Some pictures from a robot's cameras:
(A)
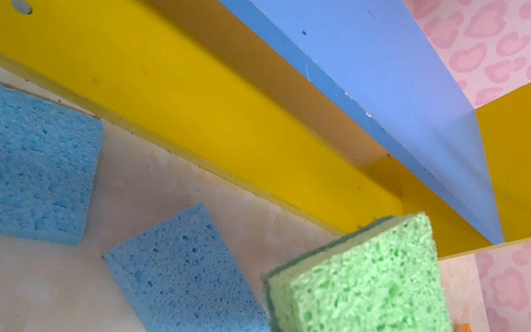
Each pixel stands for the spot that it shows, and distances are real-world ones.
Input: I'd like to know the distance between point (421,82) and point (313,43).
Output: Around 173 mm
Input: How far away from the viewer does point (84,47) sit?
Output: Around 257 mm
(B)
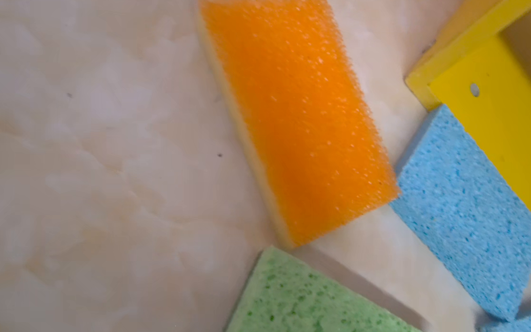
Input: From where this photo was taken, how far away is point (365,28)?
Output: Around 217 mm
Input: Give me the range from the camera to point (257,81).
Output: Around 159 mm
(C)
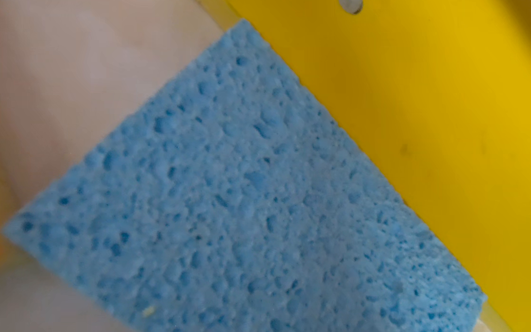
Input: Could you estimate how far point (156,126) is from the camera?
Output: Around 88 mm
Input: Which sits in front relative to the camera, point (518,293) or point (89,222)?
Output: Point (89,222)
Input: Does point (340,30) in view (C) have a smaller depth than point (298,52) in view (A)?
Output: Yep
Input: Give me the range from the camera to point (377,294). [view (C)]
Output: Around 91 mm
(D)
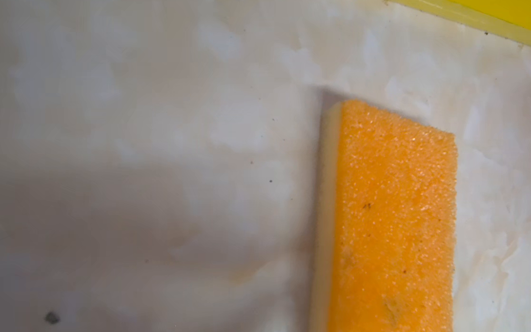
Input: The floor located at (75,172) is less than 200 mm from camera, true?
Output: Yep
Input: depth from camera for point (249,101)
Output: Around 138 mm
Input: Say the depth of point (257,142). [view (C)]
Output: Around 92 mm
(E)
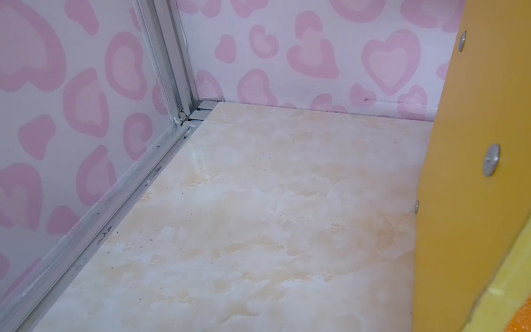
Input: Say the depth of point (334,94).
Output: Around 457 mm
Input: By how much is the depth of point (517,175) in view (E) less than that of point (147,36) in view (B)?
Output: 91 mm
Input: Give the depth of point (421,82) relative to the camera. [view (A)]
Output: Around 310 mm
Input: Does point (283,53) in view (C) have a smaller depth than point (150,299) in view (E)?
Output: Yep
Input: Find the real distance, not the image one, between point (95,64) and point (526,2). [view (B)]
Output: Around 197 mm
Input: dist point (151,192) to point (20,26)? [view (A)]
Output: Around 117 mm
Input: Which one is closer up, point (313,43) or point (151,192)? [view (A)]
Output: Point (313,43)
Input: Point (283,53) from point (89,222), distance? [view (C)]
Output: Around 68 mm
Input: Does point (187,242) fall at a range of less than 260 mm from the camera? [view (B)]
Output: Yep
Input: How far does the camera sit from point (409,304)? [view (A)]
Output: Around 103 mm
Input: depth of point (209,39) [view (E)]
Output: Around 475 mm
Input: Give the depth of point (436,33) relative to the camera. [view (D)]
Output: Around 185 mm
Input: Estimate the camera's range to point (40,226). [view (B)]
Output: Around 136 mm
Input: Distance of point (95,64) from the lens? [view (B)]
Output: Around 160 mm
